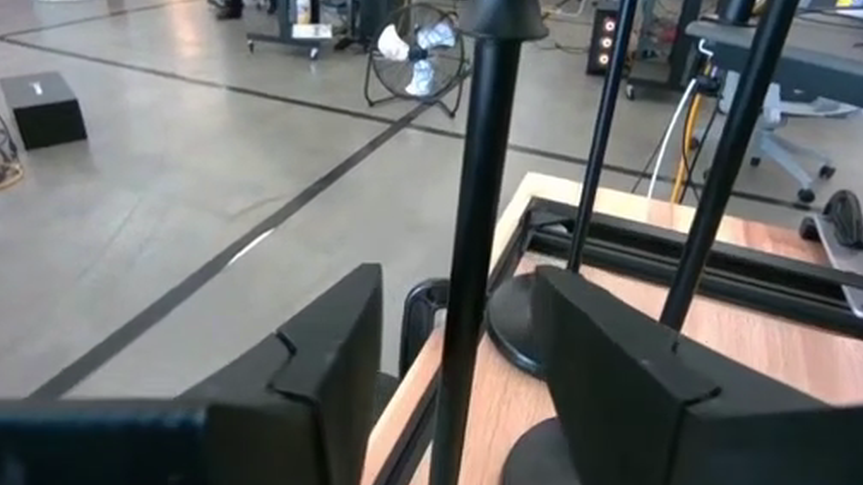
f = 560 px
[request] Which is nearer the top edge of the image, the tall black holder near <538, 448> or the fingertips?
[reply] The fingertips are closer to the top edge than the tall black holder near <538, 448>.
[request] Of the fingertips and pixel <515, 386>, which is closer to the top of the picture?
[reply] The fingertips are closer to the top edge than pixel <515, 386>.
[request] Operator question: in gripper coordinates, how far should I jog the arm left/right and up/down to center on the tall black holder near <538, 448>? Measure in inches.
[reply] Shift 1.3 inches to the right and 3.7 inches down.
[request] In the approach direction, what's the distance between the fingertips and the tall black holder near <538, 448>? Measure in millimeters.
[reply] Close to 52 millimeters.
